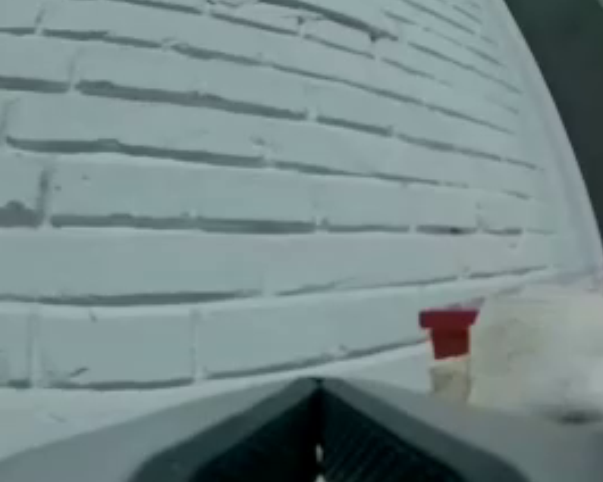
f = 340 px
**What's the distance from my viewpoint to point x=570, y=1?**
That's 0.539 meters.

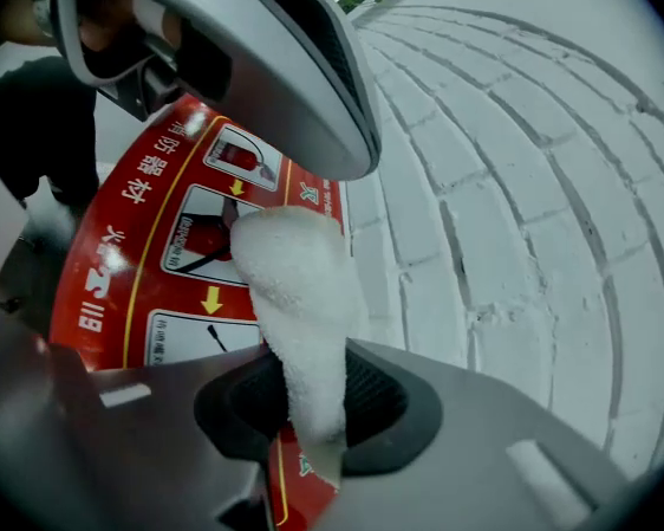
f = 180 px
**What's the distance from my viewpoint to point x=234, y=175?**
That's 0.114 meters.

